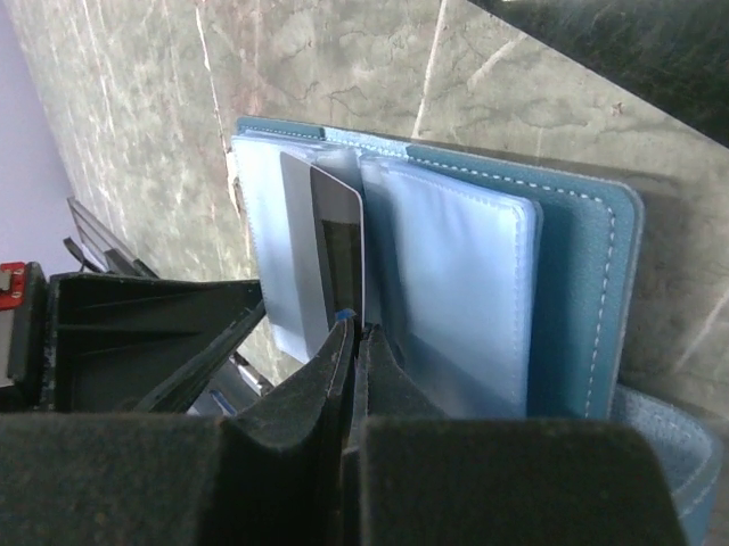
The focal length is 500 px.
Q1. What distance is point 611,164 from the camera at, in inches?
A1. 3.5

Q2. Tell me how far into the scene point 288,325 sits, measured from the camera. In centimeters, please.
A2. 19.8

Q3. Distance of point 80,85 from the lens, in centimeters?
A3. 39.8

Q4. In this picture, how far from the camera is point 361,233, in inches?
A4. 5.2

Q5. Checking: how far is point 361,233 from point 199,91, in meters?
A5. 0.133

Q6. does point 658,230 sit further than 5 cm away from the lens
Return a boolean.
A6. True

